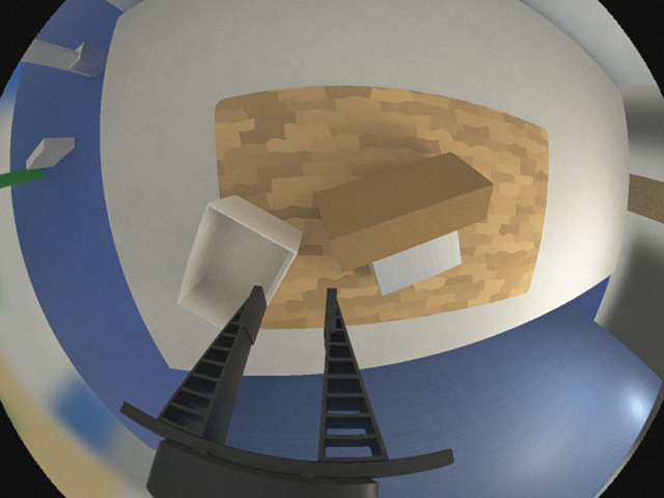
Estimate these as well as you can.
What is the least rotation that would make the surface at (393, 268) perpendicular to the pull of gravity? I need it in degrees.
0°
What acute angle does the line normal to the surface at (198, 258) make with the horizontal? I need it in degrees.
0°
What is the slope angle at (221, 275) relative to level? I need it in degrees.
0°
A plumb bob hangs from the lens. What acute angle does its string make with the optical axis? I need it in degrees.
19°
